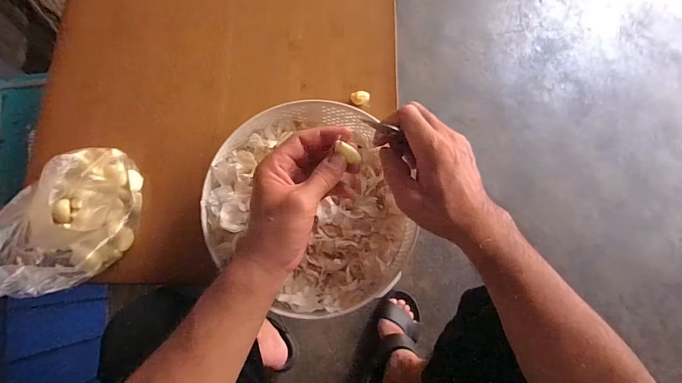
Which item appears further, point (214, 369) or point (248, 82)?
point (248, 82)

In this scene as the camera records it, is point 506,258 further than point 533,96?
No

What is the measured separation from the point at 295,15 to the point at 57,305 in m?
0.653

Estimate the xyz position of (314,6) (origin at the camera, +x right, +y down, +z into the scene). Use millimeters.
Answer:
(-39, -268, 490)

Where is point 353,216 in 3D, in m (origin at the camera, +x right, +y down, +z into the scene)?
(0.015, 0.029, 0.397)

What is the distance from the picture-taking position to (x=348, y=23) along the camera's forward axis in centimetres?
48.1

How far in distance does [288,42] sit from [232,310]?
36.8 cm

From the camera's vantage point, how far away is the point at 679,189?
37.37 inches

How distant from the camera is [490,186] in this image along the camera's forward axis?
0.941m

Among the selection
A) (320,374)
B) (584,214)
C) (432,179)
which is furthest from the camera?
(584,214)

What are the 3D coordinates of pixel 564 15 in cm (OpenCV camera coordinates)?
(69.7, -55.0, 105.5)

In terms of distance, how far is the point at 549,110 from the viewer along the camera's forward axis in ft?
3.202

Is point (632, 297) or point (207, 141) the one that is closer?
point (207, 141)

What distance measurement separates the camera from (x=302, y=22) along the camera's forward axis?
1.587 feet

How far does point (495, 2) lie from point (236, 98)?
98.6 cm

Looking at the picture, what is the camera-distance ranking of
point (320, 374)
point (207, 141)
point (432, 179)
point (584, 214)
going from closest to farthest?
point (432, 179)
point (207, 141)
point (320, 374)
point (584, 214)

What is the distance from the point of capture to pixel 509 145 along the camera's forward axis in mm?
958

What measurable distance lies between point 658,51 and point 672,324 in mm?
804

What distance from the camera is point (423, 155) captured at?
0.280 meters

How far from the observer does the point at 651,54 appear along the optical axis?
103.9cm

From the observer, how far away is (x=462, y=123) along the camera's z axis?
3.143ft

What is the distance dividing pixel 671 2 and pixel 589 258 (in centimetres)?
91.2

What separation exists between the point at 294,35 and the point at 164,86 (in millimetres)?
193
